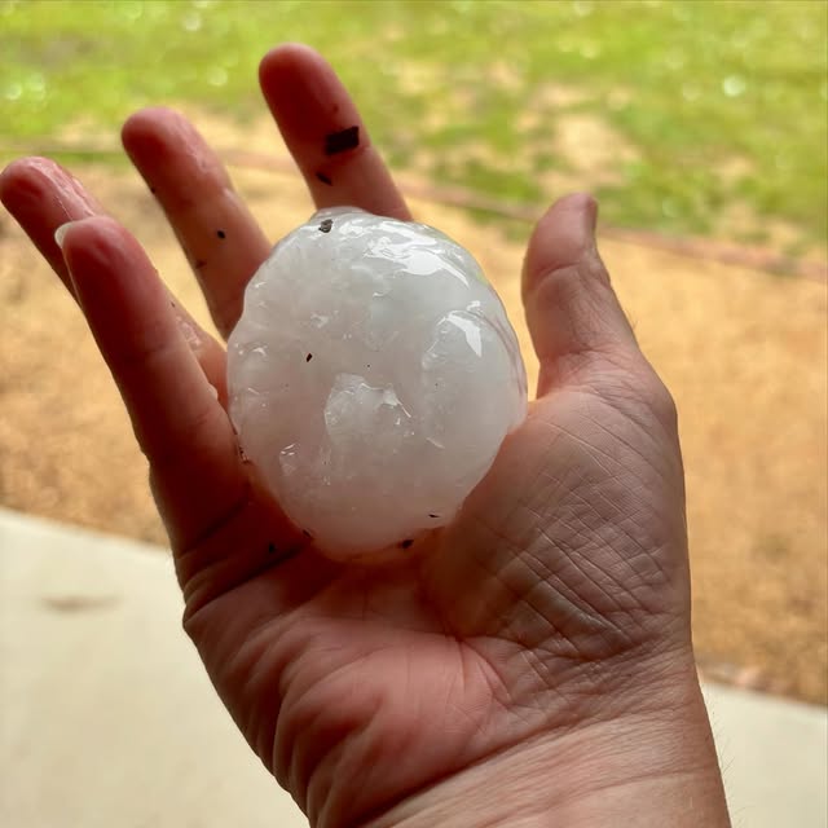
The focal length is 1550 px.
Estimate the distance between the camera and the round ice ball at pixel (373, 378). (Unit: inches) -> about 11.7 in
What is the distance between the camera and the point at (418, 581)? (Unit: inches) -> about 12.1 in
Depth estimate for the point at (234, 629), please. (Unit: inches) -> about 11.6 in
How far off is the point at (352, 483) from whoever took this picture? (Unit: inches) -> about 11.6 in
Is the point at (105, 298) more distant from the camera than 20 in? Reply YES or NO. -> NO
